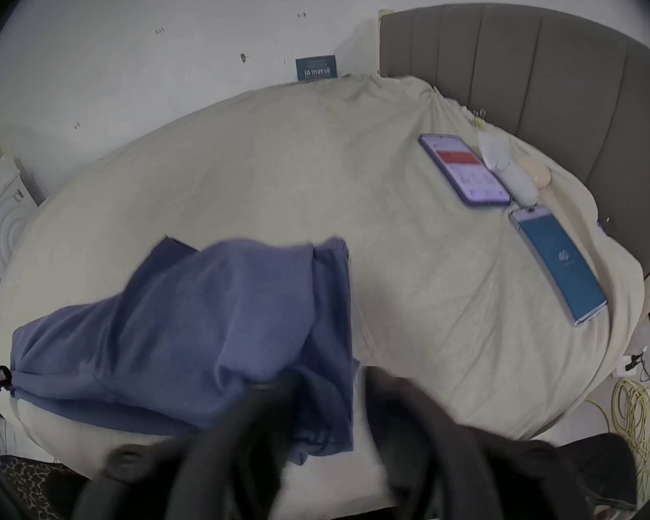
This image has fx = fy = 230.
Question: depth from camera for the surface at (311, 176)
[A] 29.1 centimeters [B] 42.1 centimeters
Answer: A

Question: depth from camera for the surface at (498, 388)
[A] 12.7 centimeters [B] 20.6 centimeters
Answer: A

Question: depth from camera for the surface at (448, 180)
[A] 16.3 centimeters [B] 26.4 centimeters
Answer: B

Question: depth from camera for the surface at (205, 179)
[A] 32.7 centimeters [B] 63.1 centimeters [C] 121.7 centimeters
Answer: A

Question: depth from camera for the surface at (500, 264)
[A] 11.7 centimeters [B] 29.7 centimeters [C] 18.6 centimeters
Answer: C

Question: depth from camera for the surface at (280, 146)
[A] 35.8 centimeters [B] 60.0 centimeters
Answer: A

